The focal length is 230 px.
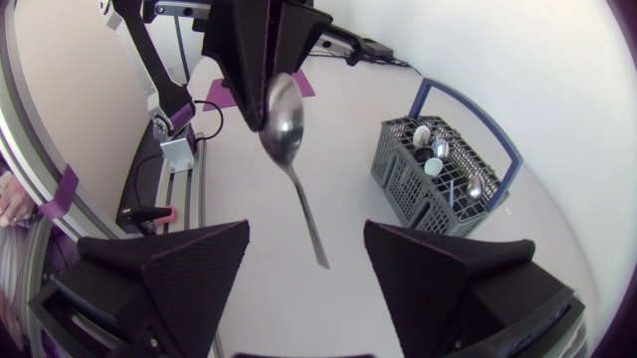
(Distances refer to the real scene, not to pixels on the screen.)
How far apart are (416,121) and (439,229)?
0.199 m

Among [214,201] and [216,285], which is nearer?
[216,285]

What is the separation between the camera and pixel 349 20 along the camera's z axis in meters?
1.330

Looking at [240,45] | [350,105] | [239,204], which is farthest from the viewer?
[350,105]

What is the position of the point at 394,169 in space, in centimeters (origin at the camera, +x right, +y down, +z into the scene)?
(14.2, 0.3, 35.9)

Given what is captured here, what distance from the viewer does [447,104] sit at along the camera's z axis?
0.693m

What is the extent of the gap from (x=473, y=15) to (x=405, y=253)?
3.015ft

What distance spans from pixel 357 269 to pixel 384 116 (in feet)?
1.443

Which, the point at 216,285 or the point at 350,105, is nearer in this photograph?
the point at 216,285

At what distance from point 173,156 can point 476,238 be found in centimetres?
60.0

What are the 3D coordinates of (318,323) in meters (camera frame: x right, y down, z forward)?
(0.011, 0.208, 0.250)

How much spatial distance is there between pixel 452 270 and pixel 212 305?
7.8cm

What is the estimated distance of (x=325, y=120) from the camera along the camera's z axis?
57.8cm

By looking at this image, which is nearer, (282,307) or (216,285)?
(216,285)

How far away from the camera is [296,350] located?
0.221 meters

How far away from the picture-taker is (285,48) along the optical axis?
0.328ft

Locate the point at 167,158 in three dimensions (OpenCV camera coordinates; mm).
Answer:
(-275, -17, 379)

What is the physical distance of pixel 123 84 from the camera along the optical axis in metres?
1.354

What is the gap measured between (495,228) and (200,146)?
25.50 inches

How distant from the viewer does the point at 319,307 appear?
26.7cm

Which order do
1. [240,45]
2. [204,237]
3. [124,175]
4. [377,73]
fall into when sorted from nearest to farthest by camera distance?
1. [204,237]
2. [240,45]
3. [377,73]
4. [124,175]

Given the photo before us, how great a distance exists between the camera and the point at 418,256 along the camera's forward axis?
2.44 inches

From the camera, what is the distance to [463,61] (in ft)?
2.119
